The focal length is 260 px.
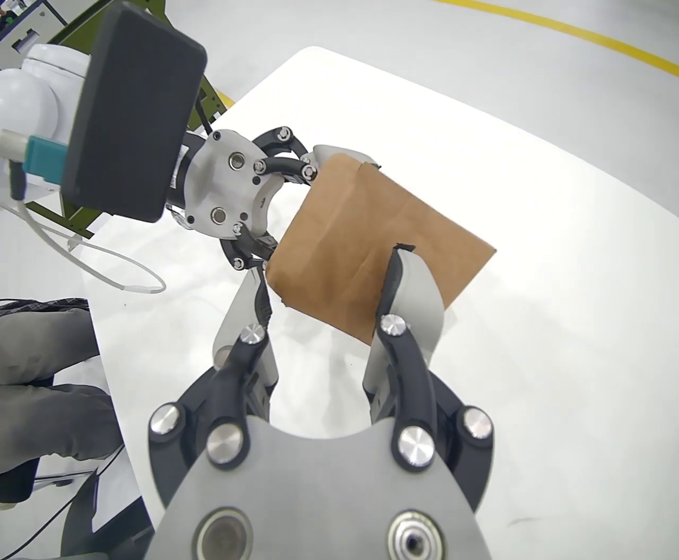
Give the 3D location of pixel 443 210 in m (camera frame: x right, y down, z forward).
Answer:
(0.129, -0.066, 0.268)

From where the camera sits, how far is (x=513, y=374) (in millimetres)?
203

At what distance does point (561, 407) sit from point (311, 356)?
0.220 meters

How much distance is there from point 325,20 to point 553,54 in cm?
150.0

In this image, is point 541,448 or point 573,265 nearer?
point 541,448

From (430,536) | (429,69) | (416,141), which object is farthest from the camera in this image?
(429,69)

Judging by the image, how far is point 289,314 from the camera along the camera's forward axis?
28.8 cm

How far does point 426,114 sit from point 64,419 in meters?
0.855

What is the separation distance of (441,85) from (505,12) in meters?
0.729

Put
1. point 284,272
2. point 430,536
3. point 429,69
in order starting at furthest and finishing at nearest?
1. point 429,69
2. point 284,272
3. point 430,536

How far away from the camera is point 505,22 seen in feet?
4.067

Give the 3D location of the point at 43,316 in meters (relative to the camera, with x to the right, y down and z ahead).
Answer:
(-0.665, 0.106, 0.578)

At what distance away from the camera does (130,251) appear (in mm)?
415

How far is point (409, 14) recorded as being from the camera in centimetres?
150.2

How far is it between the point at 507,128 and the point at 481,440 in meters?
0.343

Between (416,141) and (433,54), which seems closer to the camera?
(416,141)

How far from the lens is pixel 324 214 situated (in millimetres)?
141

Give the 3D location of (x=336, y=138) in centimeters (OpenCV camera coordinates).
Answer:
(1.8, -18.6, 35.1)

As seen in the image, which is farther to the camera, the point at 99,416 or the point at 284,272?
the point at 99,416

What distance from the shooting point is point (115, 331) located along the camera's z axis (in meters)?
0.365

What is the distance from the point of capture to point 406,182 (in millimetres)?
294

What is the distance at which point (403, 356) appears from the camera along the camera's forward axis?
77mm

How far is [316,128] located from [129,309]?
1.253 feet
